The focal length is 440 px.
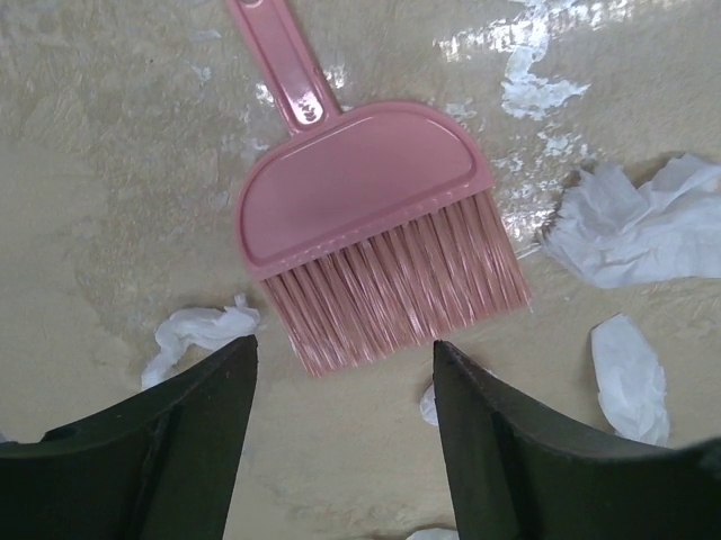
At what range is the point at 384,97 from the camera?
0.600ft

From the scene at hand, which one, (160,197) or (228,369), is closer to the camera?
(228,369)

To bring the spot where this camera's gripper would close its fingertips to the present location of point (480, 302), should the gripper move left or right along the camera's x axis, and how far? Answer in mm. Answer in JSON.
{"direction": "right", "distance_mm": 63}

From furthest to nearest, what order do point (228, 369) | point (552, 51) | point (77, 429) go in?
1. point (552, 51)
2. point (228, 369)
3. point (77, 429)

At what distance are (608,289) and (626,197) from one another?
0.054 m

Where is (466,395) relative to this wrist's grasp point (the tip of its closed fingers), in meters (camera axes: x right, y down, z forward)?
(0.031, 0.004, -0.047)

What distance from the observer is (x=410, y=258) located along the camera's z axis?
0.211 m

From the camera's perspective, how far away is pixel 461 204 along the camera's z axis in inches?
7.58

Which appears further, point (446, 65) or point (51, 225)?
point (51, 225)

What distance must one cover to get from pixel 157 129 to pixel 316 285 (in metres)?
0.101

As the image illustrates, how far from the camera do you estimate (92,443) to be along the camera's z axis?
0.199 feet

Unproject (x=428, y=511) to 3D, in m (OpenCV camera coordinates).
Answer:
(0.039, 0.154, 0.282)

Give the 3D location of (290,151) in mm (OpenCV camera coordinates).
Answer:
(-34, -54, 195)

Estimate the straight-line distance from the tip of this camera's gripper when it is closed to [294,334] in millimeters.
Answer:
85

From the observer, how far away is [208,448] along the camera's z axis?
10.3cm

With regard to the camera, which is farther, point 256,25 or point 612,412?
point 612,412

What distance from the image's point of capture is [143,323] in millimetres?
239

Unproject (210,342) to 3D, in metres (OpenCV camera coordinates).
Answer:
(-0.081, 0.035, 0.224)

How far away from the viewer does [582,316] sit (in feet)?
0.711

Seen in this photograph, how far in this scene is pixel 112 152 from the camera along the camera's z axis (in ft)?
0.662

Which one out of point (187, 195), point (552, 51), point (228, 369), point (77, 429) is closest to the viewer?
point (77, 429)

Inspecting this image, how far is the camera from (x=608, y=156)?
0.608ft

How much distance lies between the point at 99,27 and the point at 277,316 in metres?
0.149

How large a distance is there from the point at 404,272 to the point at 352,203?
0.043m

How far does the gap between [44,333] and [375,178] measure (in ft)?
0.687

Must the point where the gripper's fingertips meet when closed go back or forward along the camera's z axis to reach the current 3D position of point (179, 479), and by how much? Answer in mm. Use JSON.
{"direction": "back", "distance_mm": 61}

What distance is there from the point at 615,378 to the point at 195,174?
22.5cm
